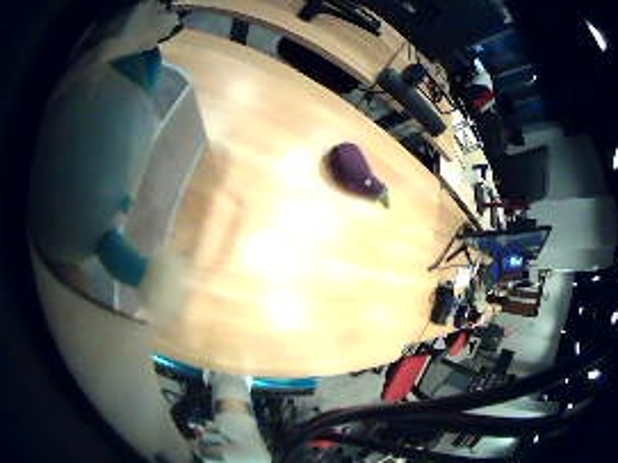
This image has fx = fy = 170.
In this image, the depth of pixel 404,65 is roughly 39 cm.
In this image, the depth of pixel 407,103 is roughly 35 cm.
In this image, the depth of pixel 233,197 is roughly 32 cm.
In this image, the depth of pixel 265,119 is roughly 32 cm.
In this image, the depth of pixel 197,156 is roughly 27 cm.
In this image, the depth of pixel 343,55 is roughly 30 cm.
